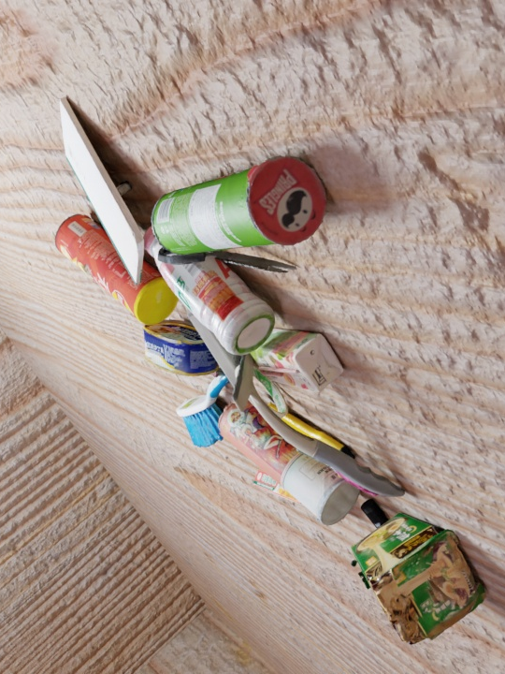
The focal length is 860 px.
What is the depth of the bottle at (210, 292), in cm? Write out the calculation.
Edge pixels: (148, 229), (262, 343)
Actual span parallel to the image plane: about 18.4 cm
Span in the image = sqrt((262 - 148)^2 + (343 - 229)^2) = 161 px
Distance = focal length * actual span / span in the image = 860 * 18.4 / 161 = 98.3 cm
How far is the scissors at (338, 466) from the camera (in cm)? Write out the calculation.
Edge pixels: (298, 437), (377, 489)
Actual span parallel to the image plane: about 11.4 cm
Span in the image = sqrt((377 - 298)^2 + (489 - 437)^2) = 95 px
Distance = focal length * actual span / span in the image = 860 * 11.4 / 95 = 103.2 cm
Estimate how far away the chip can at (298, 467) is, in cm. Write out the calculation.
Edge pixels: (222, 412), (350, 511)
Actual span parallel to the image plane: about 22.0 cm
Span in the image = sqrt((350 - 222)^2 + (511 - 412)^2) = 162 px
Distance = focal length * actual span / span in the image = 860 * 22.0 / 162 = 116.8 cm
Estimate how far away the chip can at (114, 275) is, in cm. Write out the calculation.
Edge pixels: (63, 221), (170, 315)
Actual span parallel to the image plane: about 20.2 cm
Span in the image = sqrt((170 - 63)^2 + (315 - 221)^2) = 142 px
Distance = focal length * actual span / span in the image = 860 * 20.2 / 142 = 122.3 cm
